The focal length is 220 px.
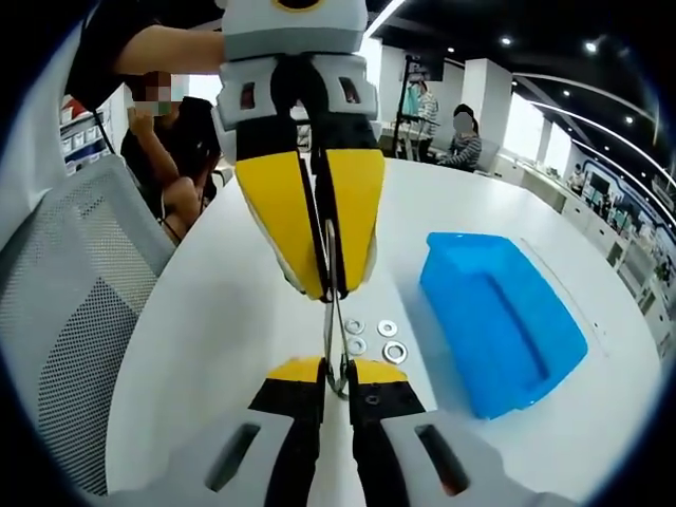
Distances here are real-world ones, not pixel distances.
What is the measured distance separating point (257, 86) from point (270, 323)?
6.31 inches

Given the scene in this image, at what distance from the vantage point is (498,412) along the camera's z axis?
0.292ft

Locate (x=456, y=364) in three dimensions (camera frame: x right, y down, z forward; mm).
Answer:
(93, 85, 144)

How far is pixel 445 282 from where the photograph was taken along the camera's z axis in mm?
169

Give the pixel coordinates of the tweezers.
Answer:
(332, 325)

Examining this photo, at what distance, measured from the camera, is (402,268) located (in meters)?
0.231

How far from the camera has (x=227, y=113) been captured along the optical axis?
6.7 centimetres

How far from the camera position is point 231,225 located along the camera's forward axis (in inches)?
10.84

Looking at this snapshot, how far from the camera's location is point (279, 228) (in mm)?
62

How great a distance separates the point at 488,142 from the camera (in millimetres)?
1606

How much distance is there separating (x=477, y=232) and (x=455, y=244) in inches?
6.58

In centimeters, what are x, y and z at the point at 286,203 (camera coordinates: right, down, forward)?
(-1.5, -1.6, 6.3)

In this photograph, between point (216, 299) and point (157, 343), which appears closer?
point (157, 343)

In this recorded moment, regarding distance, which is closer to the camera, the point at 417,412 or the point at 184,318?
the point at 417,412

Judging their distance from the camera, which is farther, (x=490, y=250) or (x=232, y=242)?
(x=232, y=242)

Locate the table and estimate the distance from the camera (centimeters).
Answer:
(212,348), 14.0 centimeters

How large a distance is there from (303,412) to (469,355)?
130 millimetres

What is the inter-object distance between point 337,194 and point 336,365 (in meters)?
0.122

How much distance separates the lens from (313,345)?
15.5cm
